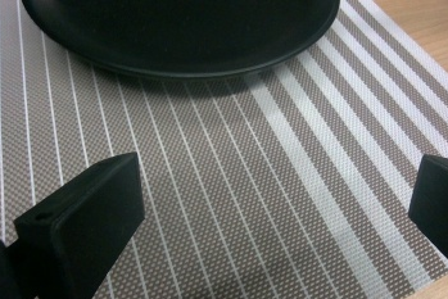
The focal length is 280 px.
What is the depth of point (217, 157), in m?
0.153
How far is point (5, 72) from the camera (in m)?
0.168
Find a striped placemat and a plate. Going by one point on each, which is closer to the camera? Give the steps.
Striped placemat: pixel (281, 150), depth ≈ 15.9 cm
Plate: pixel (162, 39), depth ≈ 18.2 cm
Comparison: 15.9 < 18.2
Answer: striped placemat
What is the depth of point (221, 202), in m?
0.140
